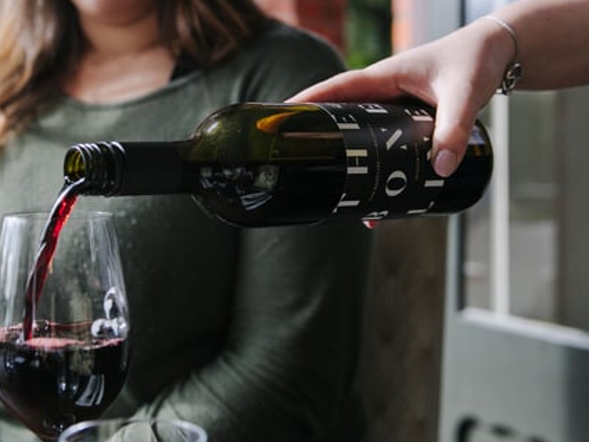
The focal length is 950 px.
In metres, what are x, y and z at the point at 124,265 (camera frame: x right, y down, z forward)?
(-0.19, 0.05, 1.07)

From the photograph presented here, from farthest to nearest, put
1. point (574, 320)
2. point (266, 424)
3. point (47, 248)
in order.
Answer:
point (574, 320)
point (266, 424)
point (47, 248)

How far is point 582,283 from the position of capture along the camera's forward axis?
1638 millimetres

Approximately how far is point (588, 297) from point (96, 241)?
1.16m

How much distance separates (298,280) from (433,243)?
20 cm

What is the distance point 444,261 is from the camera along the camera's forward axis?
114 cm

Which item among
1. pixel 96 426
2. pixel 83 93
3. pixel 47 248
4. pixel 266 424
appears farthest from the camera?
pixel 83 93

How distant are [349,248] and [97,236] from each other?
0.43 m

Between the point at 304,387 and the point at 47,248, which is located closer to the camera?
the point at 47,248

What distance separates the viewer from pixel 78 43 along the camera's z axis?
4.27 feet

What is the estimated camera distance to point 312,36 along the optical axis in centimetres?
117

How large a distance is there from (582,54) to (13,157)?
2.32 feet

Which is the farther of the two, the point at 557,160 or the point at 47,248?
the point at 557,160

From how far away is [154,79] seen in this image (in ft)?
3.93

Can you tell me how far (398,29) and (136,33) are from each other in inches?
64.2

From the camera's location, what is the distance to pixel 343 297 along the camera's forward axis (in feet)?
3.44

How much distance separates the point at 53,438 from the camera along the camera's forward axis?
0.66m

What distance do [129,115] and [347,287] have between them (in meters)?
0.34

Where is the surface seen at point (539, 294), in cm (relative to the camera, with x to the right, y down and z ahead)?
(44, 13, 172)

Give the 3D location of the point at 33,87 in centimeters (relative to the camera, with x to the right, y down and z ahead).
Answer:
(-34, -18, 126)

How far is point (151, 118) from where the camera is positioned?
114 cm

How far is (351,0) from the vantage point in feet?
20.3

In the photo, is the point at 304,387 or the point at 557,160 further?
the point at 557,160
